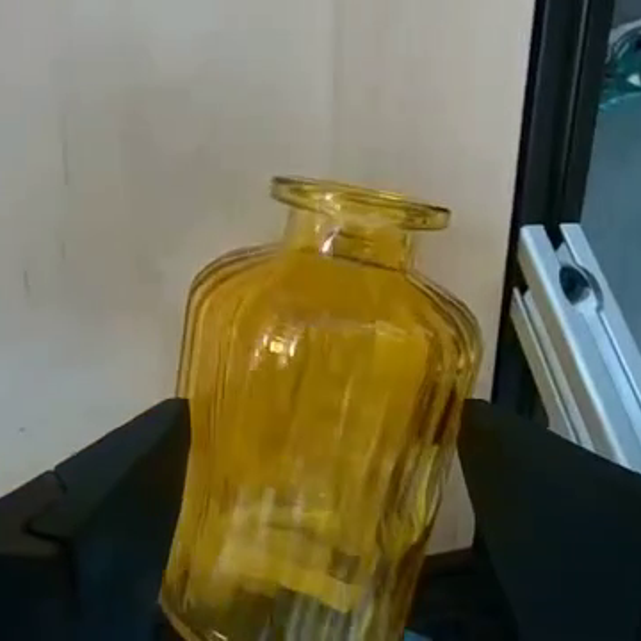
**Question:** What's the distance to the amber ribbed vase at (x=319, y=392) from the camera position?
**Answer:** 0.097 m

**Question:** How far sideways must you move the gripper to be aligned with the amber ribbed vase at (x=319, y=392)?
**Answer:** 0.003 m left

